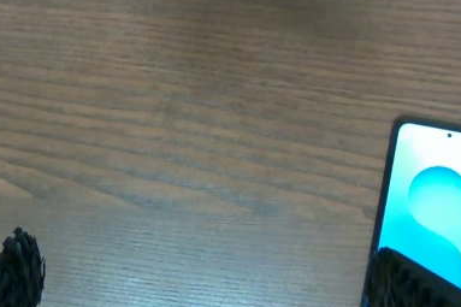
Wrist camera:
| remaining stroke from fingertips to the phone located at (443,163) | 16.7 cm |
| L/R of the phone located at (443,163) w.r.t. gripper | right |
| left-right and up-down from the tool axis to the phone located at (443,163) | 17.0 cm to the right; 6.7 cm down |
